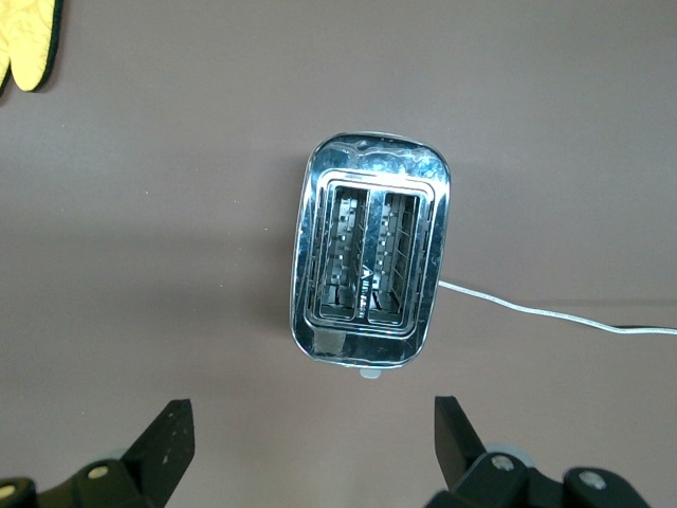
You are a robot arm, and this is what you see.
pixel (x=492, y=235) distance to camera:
60 cm
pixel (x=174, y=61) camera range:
57 cm
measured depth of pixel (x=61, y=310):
62 cm
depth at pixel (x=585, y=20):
56 cm
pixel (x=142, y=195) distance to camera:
59 cm
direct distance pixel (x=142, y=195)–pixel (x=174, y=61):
19 cm
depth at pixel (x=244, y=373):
64 cm
